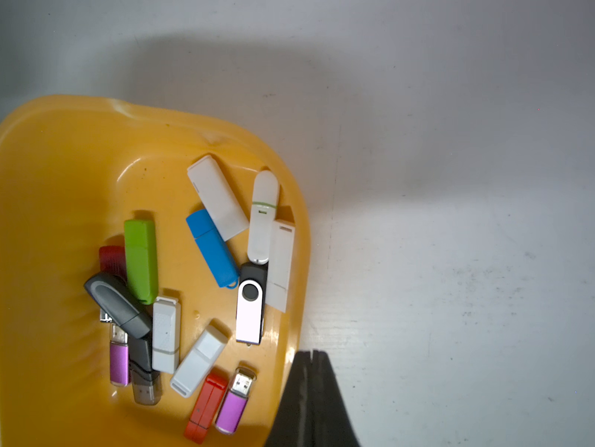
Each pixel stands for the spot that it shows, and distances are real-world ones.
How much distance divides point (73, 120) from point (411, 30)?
190 mm

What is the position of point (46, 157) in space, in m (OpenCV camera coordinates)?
(-0.138, -0.034, 0.140)

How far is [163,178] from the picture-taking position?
0.177 metres

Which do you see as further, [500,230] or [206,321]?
[206,321]

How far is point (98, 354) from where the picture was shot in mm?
196

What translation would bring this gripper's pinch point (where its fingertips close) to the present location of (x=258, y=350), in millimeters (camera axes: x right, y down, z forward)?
(-31, 38, 92)

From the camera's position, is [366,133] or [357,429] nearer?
[366,133]

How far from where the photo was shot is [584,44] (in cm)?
13.6

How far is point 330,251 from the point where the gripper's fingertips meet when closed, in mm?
84

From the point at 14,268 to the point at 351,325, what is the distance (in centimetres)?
20.3

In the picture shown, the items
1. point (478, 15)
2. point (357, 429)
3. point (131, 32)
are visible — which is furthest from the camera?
point (357, 429)

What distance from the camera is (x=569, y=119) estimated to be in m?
0.142

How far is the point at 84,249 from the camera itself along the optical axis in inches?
6.96

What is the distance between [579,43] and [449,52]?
70mm

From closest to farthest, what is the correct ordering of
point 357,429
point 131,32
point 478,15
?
point 478,15 < point 131,32 < point 357,429

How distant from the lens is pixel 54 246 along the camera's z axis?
160 millimetres

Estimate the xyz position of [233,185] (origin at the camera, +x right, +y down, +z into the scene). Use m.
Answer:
(-0.043, -0.024, 0.171)

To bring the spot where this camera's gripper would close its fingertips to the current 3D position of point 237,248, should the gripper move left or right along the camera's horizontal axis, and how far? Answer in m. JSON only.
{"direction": "left", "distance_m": 0.044}

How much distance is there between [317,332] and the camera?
7.08 inches

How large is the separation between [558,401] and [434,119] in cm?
19.6

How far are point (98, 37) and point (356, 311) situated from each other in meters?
0.243

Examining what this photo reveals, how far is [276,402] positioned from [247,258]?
104 millimetres

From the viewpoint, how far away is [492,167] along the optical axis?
15.1 cm

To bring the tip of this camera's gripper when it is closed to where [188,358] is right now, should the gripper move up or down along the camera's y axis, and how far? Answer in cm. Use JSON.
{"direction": "down", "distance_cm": 4.2}

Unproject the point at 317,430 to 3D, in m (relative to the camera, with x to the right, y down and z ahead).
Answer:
(0.005, 0.047, 0.061)

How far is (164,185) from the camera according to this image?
0.177 m

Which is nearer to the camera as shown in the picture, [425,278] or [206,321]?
[425,278]
